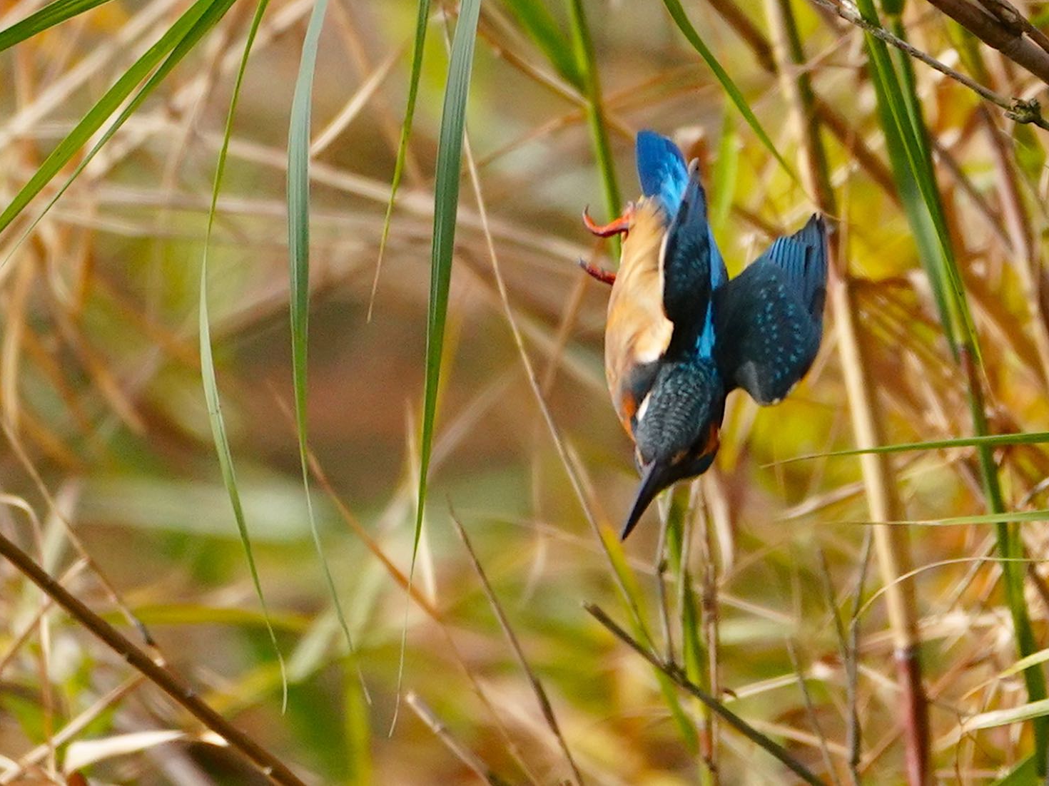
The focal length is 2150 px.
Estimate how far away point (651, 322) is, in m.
0.82
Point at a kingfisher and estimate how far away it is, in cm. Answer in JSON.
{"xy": [696, 319], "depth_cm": 84.9}
